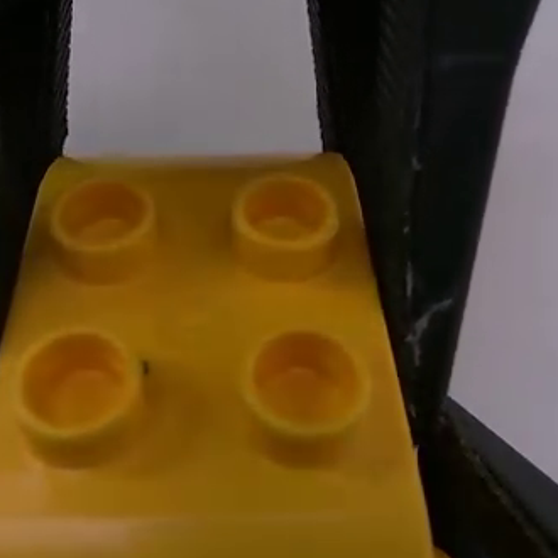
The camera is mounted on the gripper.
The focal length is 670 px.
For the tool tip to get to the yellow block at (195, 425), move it 0 inches left, 1 inch up and 1 inch back.
